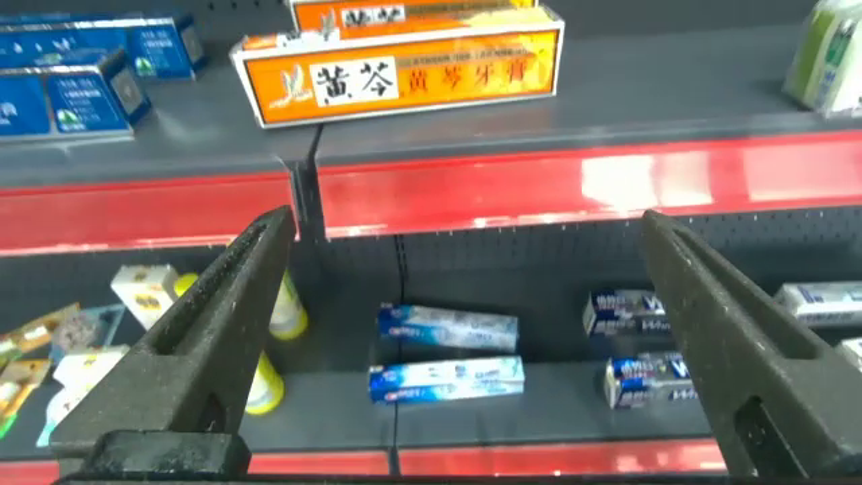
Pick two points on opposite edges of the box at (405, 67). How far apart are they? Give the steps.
True size: about 18.3 cm
Endpoints: (243, 84), (560, 51)
Apparent size = sqrt((560 - 243)^2 + (84 - 51)^2) = 319 px
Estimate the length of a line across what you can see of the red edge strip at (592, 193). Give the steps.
True size: about 3.9 cm
Endpoints: (589, 149), (594, 220)
Apparent size = sqrt((594 - 589)^2 + (220 - 149)^2) = 71 px
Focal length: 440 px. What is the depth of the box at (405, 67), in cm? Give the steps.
Distance from the camera = focal length * true size / apparent size = 440 * 18.3 / 319 = 25.2 cm
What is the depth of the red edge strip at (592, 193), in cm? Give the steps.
Distance from the camera = focal length * true size / apparent size = 440 * 3.9 / 71 = 24.2 cm
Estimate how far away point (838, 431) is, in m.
0.066
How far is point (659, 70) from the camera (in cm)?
28.3
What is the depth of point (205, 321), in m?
0.089
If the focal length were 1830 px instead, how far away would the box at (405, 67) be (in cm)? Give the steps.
Distance from the camera = focal length * true size / apparent size = 1830 * 18.3 / 319 = 105.0 cm
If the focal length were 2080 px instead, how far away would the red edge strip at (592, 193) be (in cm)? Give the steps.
Distance from the camera = focal length * true size / apparent size = 2080 * 3.9 / 71 = 114.3 cm
